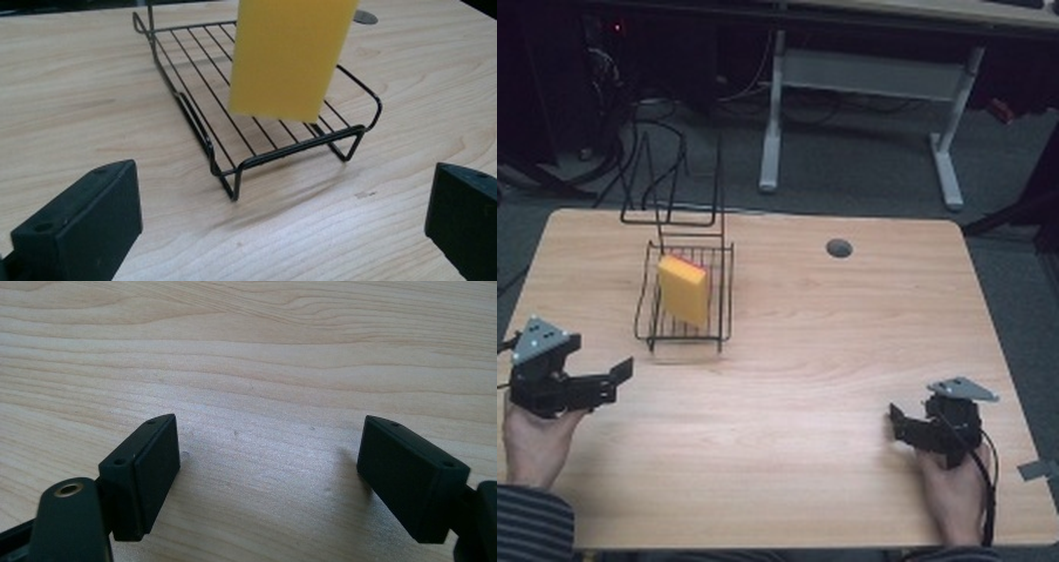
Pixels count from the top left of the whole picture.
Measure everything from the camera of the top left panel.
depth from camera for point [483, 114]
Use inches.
14.2 in
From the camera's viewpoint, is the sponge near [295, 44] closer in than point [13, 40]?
yep
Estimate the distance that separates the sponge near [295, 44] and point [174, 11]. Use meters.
0.280 m
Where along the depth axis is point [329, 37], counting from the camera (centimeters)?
20.7 cm
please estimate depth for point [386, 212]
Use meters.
0.252 m
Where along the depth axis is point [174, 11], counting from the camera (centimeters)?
43.7 cm
